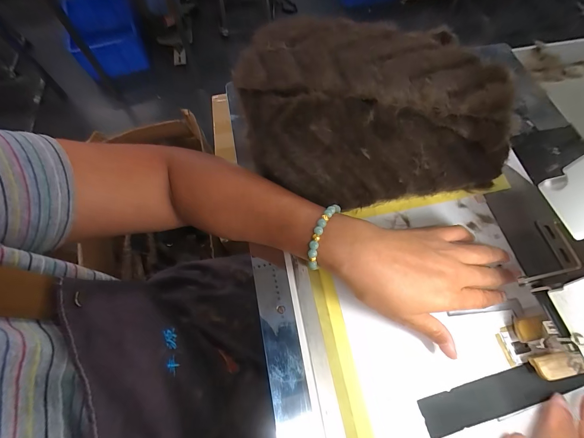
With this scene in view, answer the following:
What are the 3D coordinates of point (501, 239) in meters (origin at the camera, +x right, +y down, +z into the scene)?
(0.233, 0.023, 0.299)

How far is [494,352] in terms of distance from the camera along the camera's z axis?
0.26m

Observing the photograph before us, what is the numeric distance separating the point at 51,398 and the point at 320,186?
246 millimetres

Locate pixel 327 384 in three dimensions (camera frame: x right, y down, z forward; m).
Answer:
(0.033, 0.150, 0.245)

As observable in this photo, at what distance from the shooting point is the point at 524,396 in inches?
9.43

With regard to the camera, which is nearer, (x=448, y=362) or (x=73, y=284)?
(x=73, y=284)

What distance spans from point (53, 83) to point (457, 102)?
6.088 ft

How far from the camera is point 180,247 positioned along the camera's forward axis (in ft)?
2.46

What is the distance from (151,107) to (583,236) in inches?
64.53

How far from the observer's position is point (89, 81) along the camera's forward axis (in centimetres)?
135.9

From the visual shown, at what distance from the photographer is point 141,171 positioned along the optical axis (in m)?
0.26

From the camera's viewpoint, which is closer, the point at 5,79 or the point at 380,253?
the point at 380,253

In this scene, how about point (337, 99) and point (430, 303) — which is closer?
point (430, 303)

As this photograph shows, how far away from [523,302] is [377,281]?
0.18 m

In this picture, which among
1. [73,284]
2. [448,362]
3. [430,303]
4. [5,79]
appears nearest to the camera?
[73,284]

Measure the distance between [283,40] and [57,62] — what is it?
1674mm

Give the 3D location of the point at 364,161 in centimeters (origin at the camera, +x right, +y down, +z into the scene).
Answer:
(7.2, -5.7, 26.5)

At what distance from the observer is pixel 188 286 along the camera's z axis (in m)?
0.43

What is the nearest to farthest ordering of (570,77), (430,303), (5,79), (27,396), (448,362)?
1. (27,396)
2. (430,303)
3. (448,362)
4. (570,77)
5. (5,79)

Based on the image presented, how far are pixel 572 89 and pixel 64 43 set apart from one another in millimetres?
1795

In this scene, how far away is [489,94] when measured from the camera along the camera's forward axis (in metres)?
0.26

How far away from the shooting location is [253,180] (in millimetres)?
269

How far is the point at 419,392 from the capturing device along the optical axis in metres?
0.24
